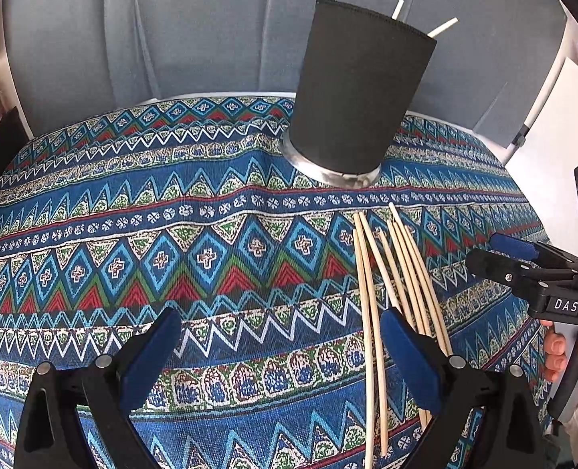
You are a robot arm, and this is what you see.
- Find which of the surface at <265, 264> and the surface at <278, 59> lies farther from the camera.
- The surface at <278, 59>.
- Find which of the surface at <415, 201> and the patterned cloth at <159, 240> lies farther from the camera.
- The surface at <415, 201>.
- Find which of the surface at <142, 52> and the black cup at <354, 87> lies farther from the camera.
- The surface at <142, 52>.
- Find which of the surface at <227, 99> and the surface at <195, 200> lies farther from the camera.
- The surface at <227, 99>.
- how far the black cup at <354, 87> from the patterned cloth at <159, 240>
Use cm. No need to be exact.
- 19 centimetres.
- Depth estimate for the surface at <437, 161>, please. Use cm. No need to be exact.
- 32 centimetres.
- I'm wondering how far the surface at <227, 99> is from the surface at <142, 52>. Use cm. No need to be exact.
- 14 centimetres.
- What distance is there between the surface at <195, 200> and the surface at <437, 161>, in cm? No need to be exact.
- 34 centimetres.
